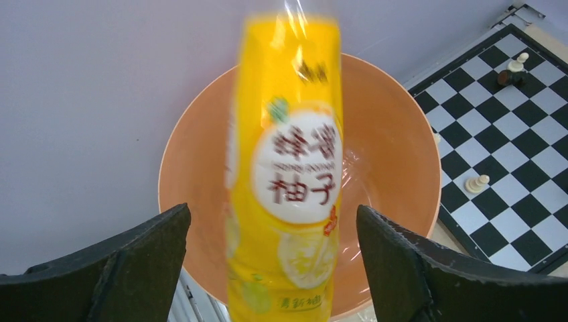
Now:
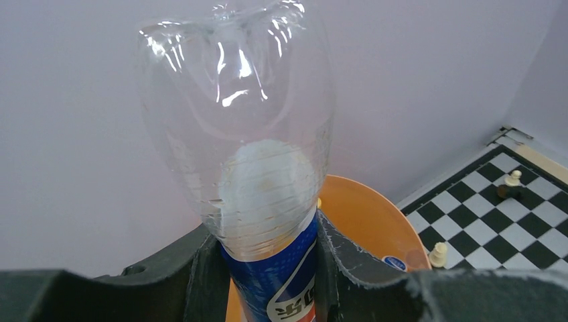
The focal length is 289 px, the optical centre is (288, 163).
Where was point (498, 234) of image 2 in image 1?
[491, 124]
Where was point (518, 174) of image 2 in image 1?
[525, 57]
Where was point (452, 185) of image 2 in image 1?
[449, 72]
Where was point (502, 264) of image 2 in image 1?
[490, 154]
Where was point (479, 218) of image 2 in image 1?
[475, 108]
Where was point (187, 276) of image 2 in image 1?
on the gripper
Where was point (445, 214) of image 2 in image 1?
[439, 104]
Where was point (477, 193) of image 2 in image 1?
[476, 81]
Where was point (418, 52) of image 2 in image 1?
out of view
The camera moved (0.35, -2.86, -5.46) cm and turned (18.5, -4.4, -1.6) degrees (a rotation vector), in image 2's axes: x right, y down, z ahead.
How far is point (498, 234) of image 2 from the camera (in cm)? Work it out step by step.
In image 1: (491, 124)
Lens distortion: small
Without the rotation = (491, 124) rotated by (-18.5, 4.4, 1.6) degrees = (529, 225)
Parallax in x = 529 - 498 = 31 px
Pixels from centre = 529 - 288 = 241 px
Depth = (focal length × move right - pixels from centre × move ahead) / parallax = (289 × 0.35 - 241 × (-5.46)) / 31 = (101.15 - (-1315.86)) / 31 = 1417.01 / 31 = 45.7 cm
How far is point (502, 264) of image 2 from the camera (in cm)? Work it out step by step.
In image 1: (490, 154)
Lens distortion: small
Without the rotation = (490, 154) rotated by (-18.5, 4.4, 1.6) degrees = (535, 259)
Parallax in x = 535 - 502 = 33 px
Pixels from centre = 535 - 288 = 247 px
Depth = (focal length × move right - pixels from centre × move ahead) / parallax = (289 × 0.35 - 247 × (-5.46)) / 33 = (101.15 - (-1348.62)) / 33 = 1449.77 / 33 = 43.9 cm
